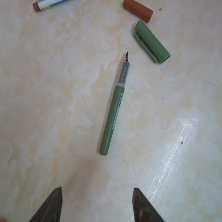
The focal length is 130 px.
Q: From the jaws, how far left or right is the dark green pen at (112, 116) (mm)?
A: right by 20 mm
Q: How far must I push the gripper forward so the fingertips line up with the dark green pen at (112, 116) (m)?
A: approximately 0.084 m
